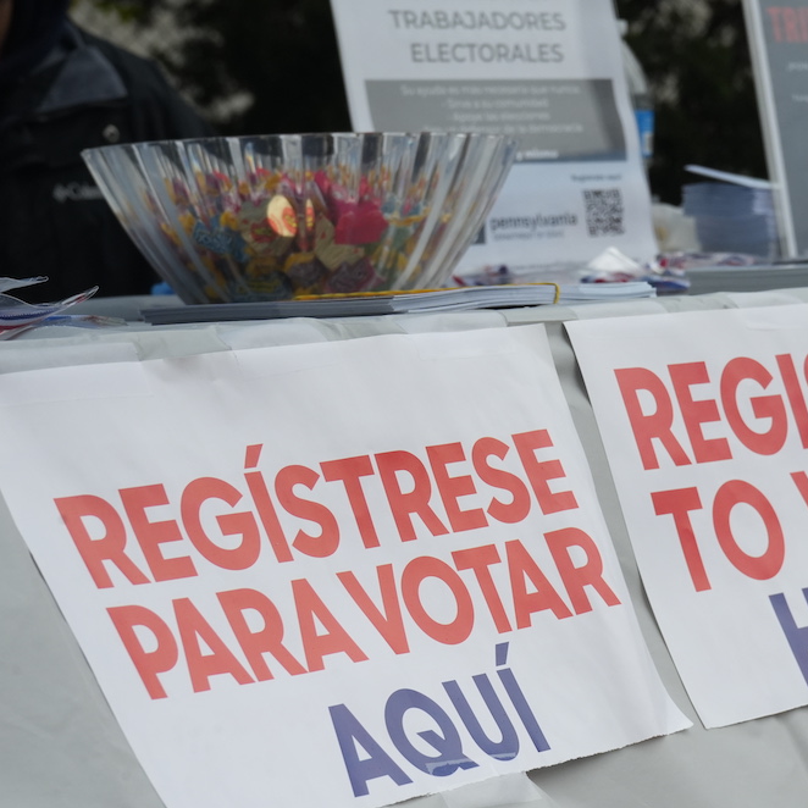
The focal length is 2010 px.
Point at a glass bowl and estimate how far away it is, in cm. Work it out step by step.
Pixel: (303, 208)
Edges: (115, 215), (493, 202)
Span in the image = √((493 - 115)² + (215 - 202)²) = 378 px
Real span ≈ 24.0 cm
Distance = focal length × real span / span in the image = 2010 × 24.0 / 378 = 127.6 cm
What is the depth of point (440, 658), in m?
1.107
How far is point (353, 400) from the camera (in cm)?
113.1
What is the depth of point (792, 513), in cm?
126.0
